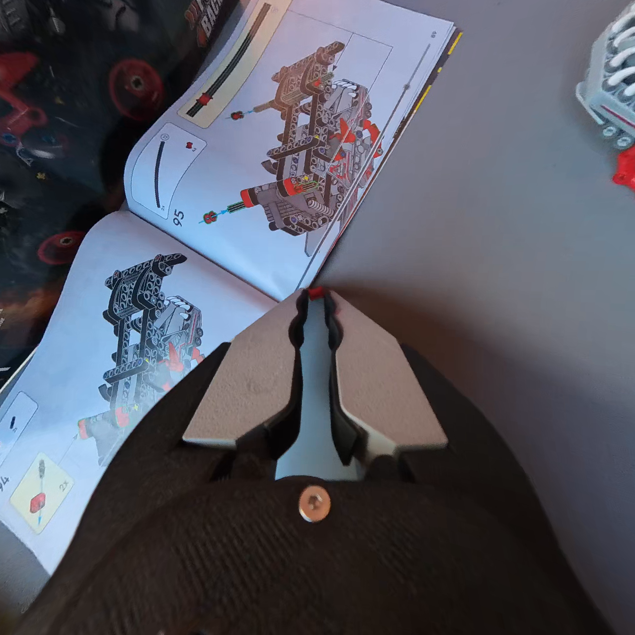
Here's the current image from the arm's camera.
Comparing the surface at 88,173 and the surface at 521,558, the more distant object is the surface at 88,173.
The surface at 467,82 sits 0.16 meters from the camera.
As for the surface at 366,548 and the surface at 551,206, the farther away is the surface at 551,206.
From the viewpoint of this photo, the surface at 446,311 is 0.15 meters away.
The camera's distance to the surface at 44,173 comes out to 0.13 meters.
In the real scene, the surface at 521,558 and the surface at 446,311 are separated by 0.12 meters, point to point.
